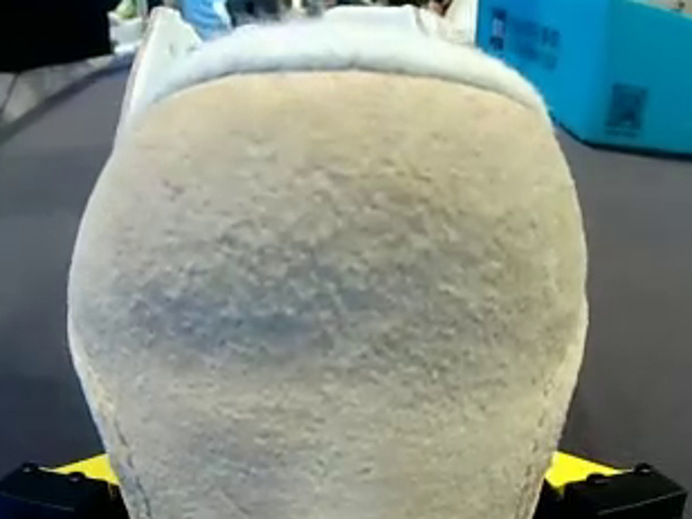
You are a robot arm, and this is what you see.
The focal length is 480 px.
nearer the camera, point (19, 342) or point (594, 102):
Point (19, 342).
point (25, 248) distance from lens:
23.3 cm.
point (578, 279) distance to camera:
5.8 cm.
